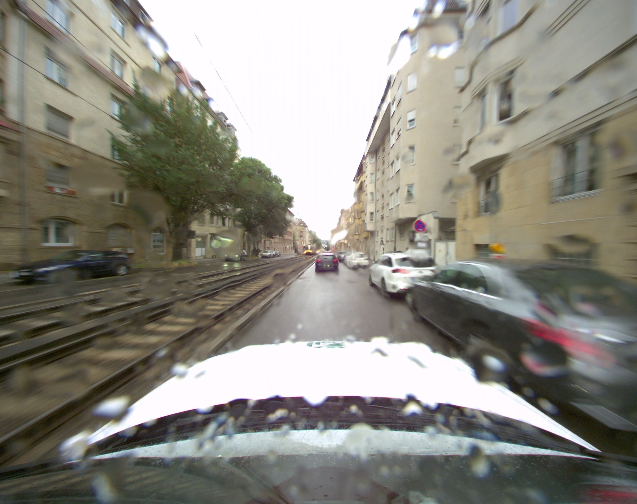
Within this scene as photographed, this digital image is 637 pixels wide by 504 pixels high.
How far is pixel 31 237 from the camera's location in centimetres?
1315

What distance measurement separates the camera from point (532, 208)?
7561mm

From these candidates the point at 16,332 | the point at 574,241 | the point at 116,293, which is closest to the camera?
the point at 16,332

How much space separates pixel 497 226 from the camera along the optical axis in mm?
9176

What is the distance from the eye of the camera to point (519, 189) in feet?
26.5

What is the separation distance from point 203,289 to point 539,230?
1168 cm

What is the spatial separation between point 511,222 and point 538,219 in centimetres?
108

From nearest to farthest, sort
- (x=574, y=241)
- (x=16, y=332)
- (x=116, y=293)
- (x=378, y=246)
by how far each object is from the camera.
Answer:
(x=16, y=332), (x=574, y=241), (x=116, y=293), (x=378, y=246)

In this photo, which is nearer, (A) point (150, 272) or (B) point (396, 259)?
(B) point (396, 259)

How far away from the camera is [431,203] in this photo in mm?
17246

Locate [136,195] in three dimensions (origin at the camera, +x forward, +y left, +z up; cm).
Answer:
(2043, 1599, 464)

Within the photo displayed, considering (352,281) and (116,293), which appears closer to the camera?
(116,293)

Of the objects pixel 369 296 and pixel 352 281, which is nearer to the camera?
pixel 369 296

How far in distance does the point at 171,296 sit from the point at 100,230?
14.1m

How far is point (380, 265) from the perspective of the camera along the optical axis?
898cm

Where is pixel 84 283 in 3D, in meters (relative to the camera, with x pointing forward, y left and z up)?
(10.79, 10.80, -1.47)

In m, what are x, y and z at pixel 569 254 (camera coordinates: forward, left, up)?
(6.60, -6.82, -0.10)

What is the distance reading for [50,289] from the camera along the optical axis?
929 cm

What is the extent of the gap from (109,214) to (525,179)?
24.7 meters

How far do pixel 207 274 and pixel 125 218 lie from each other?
1016cm

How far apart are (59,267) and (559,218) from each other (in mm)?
18749

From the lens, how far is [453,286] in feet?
12.4

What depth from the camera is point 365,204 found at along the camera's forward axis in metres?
35.3
